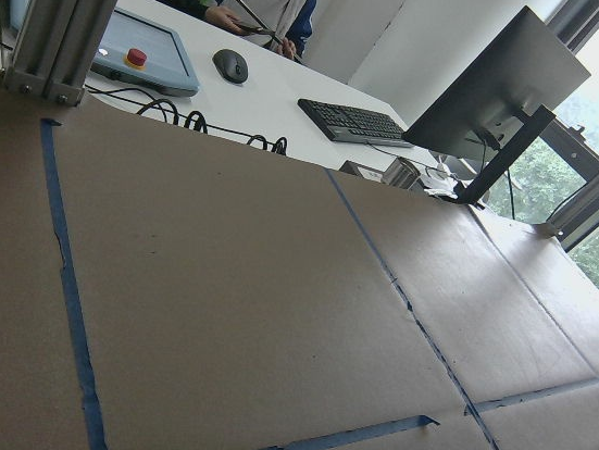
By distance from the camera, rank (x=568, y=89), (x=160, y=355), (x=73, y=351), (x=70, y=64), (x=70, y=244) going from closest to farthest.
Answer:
(x=73, y=351), (x=160, y=355), (x=70, y=244), (x=70, y=64), (x=568, y=89)

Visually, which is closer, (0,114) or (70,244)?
(70,244)

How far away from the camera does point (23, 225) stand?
381mm

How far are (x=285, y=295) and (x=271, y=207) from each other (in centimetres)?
13.9

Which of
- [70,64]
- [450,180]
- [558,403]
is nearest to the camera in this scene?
[70,64]

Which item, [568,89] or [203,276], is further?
[568,89]

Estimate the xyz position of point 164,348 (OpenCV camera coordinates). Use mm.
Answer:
(-99, 90, 373)

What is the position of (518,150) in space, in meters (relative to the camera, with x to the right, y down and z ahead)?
(0.476, -0.162, 1.091)

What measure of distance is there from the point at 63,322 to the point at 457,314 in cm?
50.2

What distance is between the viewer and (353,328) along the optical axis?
0.521 m

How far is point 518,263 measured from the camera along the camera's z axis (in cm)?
98.2

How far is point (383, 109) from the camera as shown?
5.247ft

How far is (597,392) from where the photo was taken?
0.757 metres

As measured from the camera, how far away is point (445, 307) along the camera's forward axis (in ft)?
2.209

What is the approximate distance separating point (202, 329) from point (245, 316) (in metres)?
0.048

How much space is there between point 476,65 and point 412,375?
2.095 ft

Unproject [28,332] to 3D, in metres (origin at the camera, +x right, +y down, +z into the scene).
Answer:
(-0.171, 0.068, 0.323)

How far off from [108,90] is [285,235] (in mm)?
401

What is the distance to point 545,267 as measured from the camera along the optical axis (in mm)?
1065

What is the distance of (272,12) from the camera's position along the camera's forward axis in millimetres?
1712

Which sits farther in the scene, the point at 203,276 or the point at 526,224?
the point at 526,224

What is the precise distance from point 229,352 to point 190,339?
0.110ft

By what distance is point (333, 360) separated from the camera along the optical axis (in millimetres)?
468
